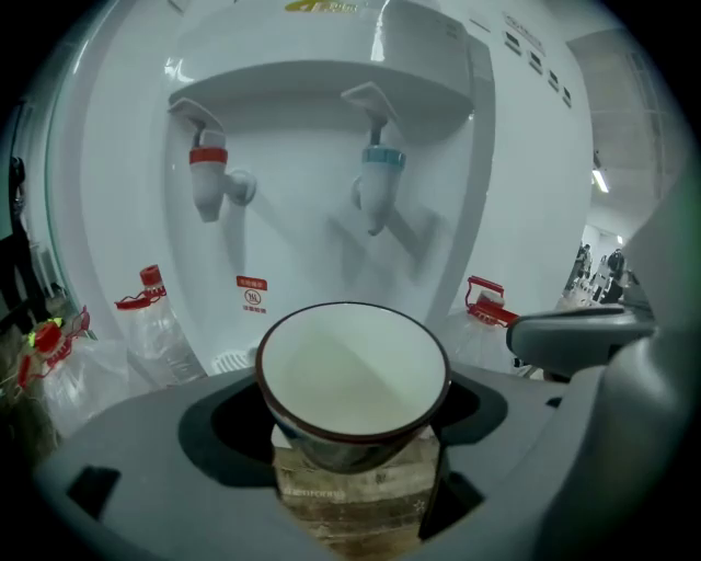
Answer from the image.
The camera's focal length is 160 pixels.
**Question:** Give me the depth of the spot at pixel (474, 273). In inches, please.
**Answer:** 17.3 inches

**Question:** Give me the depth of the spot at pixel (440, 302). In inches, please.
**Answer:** 5.4 inches

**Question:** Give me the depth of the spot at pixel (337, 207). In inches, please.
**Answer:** 4.5 inches

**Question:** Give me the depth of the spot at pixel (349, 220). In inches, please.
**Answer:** 4.8 inches

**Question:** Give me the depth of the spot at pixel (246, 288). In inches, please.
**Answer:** 5.7 inches

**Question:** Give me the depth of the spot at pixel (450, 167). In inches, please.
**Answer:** 3.7 inches

